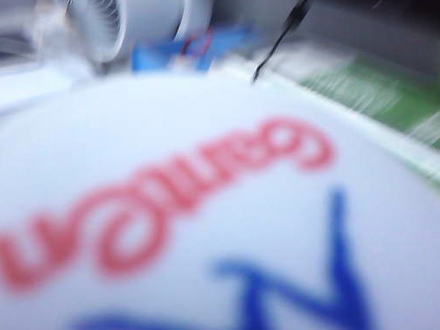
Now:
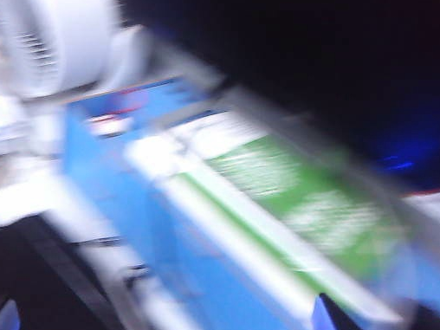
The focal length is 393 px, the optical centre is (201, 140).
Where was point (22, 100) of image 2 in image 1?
[97, 63]
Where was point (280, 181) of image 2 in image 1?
[386, 97]
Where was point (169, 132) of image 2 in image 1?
[247, 58]
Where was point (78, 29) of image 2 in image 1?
out of view
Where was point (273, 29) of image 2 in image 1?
out of view
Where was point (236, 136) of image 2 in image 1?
[325, 59]
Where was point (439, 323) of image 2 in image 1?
out of view
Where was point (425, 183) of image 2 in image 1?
out of view
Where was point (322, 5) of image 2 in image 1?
out of view
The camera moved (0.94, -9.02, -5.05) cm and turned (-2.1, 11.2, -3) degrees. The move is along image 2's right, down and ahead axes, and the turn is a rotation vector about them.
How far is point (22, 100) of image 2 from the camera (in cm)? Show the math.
Same point in image 1: (97, 63)
Lens distortion: small
With the camera's turn undone = (97, 63) rotated by (2.1, -11.2, 3) degrees = (13, 34)
Shift in y = 34 - 100 = -66 px
Pixels from centre = 34 - 140 = -106 px
Depth = (focal length * move down - pixels from centre * move ahead) / shift = (393 * (-9.02) - (-106) * (-5.05)) / (-66) = (-3544.86 - 535.3) / (-66) = -4080.16 / (-66) = 61.8 cm
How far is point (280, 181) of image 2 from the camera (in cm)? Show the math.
Same point in image 1: (386, 97)
Lens distortion: small
With the camera's turn undone = (386, 97) rotated by (2.1, -11.2, 3) degrees = (302, 93)
Shift in y = 93 - 181 = -88 px
Pixels from centre = 93 - 140 = -47 px
Depth = (focal length * move down - pixels from centre * move ahead) / shift = (393 * (-9.02) - (-47) * (-5.05)) / (-88) = (-3544.86 - 237.35) / (-88) = -3782.21 / (-88) = 43.0 cm
